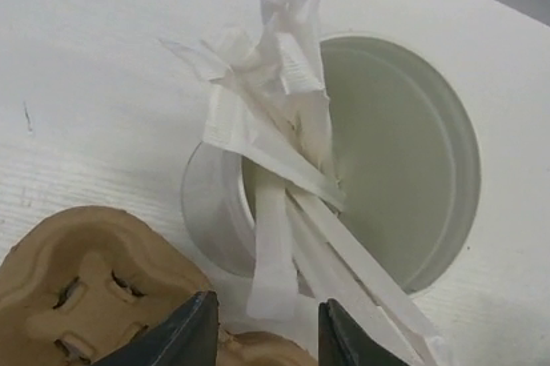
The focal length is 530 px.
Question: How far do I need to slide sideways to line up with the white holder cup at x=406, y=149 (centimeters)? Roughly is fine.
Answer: Right: 6cm

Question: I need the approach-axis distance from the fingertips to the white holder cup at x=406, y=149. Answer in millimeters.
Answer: 109mm

